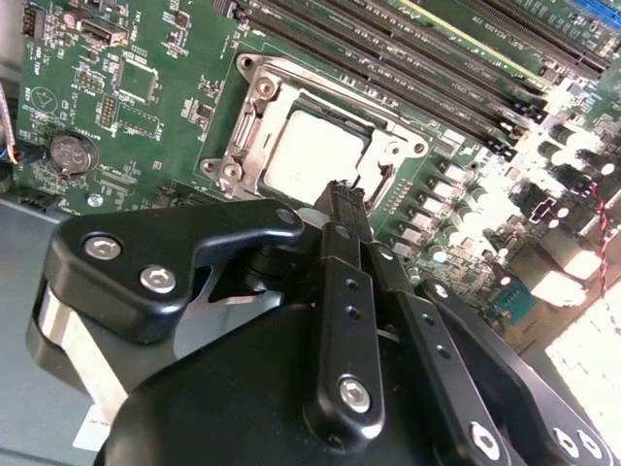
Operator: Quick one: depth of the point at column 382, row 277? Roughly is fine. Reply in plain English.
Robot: Along the camera's viewing axis, the point at column 382, row 277 is 0.11 m out.
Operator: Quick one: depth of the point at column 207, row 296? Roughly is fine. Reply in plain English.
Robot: Along the camera's viewing axis, the point at column 207, row 296 is 0.10 m out.
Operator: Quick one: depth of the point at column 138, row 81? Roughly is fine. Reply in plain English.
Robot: Along the camera's viewing axis, the point at column 138, row 81 is 0.18 m out.
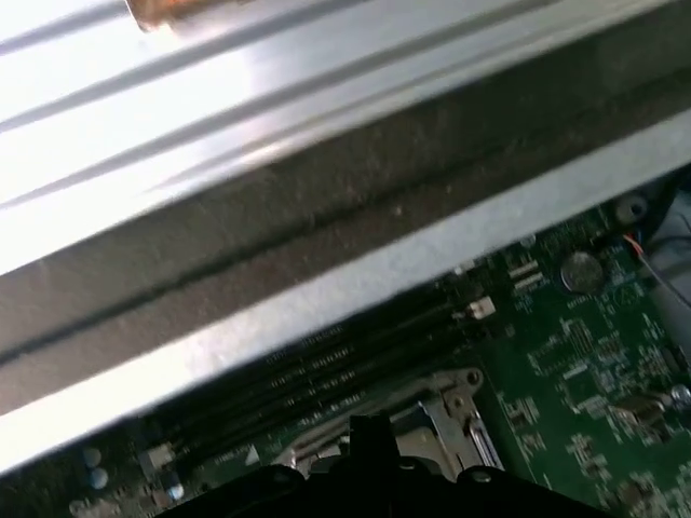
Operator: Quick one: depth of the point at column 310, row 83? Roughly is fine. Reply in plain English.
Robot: Along the camera's viewing axis, the point at column 310, row 83 is 0.23 m out.
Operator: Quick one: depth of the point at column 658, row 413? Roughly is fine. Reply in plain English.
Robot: Along the camera's viewing axis, the point at column 658, row 413 is 0.18 m out.
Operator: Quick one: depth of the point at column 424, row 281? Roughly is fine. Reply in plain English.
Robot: Along the camera's viewing axis, the point at column 424, row 281 is 0.05 m out.
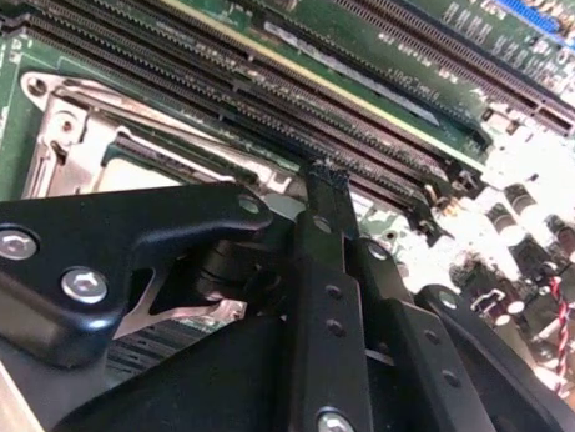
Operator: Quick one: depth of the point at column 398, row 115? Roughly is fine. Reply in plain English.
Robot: Along the camera's viewing axis, the point at column 398, row 115 is 0.12 m out.
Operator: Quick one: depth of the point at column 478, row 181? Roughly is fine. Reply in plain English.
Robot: Along the camera's viewing axis, the point at column 478, row 181 is 0.15 m out.
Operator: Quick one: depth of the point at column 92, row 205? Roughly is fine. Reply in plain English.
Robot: Along the camera's viewing axis, the point at column 92, row 205 is 0.09 m out.
